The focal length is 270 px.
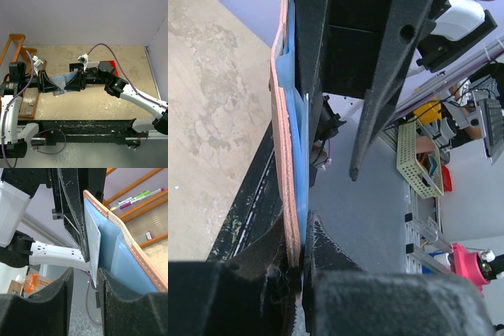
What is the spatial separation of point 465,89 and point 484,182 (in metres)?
2.68

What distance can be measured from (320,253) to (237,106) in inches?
23.06

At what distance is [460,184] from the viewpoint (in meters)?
3.46

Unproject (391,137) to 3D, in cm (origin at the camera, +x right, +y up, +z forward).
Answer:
(22.4, 12.3, 112.5)

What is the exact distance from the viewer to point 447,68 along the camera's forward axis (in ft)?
2.67

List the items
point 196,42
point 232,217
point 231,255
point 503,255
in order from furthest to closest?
1. point 503,255
2. point 196,42
3. point 232,217
4. point 231,255

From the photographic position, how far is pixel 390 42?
142 millimetres

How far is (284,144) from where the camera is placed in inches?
3.61

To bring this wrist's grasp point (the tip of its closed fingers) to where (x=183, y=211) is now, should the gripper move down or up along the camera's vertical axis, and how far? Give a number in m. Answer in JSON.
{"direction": "down", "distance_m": 0.045}

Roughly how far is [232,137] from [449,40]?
0.44 m

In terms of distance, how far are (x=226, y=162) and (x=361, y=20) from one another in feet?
1.43

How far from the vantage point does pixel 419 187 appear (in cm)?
105.8

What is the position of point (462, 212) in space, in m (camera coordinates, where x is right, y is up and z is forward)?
(1.450, -0.513, 3.219)

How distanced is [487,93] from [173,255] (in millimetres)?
875

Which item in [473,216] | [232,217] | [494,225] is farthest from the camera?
[473,216]

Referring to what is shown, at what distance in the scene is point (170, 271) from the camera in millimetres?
31

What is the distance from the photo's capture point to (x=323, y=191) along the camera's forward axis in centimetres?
68.6

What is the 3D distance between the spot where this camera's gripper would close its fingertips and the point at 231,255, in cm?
36.9

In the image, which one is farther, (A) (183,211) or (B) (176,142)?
(B) (176,142)

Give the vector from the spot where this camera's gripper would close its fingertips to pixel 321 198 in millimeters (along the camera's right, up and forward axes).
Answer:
(-18, -47, 524)

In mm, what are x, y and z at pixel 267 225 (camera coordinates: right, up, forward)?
(-135, -114, 528)

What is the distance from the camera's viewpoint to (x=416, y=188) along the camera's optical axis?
107.0 centimetres

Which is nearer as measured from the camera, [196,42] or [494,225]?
[196,42]

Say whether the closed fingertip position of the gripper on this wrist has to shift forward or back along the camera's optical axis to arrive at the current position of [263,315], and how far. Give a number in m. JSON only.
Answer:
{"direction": "back", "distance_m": 0.094}

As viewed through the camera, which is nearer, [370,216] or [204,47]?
[204,47]

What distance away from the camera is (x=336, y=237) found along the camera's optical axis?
655mm

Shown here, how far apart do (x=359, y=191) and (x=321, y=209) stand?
0.591ft
